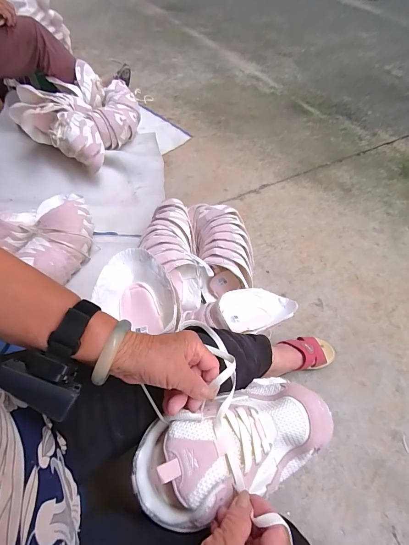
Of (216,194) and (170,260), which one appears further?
(216,194)

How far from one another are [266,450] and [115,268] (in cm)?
39.4

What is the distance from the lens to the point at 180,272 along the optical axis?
78.2 cm

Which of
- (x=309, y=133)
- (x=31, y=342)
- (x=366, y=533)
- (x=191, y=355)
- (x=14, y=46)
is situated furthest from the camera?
(x=309, y=133)

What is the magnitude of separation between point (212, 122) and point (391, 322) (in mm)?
1196

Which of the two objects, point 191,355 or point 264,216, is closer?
point 191,355

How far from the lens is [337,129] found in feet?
4.902

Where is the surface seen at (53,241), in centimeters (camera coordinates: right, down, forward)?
(-41.2, -8.6, 76.5)

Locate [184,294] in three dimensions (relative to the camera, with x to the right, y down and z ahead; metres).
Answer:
(-0.056, 0.062, 0.784)

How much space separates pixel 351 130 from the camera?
1.492 meters

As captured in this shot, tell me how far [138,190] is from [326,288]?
773 millimetres

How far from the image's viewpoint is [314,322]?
0.835 m

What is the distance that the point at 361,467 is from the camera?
0.626 m

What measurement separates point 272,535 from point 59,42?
1632 millimetres

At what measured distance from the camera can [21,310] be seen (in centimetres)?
25.0

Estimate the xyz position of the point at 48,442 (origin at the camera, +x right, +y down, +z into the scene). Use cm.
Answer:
(-15.1, 16.5, 27.2)

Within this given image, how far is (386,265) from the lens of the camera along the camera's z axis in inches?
37.46

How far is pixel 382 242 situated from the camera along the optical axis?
39.88 inches

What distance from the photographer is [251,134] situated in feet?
4.528

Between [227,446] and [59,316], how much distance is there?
0.706 ft

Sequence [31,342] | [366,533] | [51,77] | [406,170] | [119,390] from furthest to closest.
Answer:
[406,170] → [51,77] → [366,533] → [119,390] → [31,342]

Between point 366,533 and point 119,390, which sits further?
point 366,533

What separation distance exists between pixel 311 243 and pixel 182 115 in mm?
974
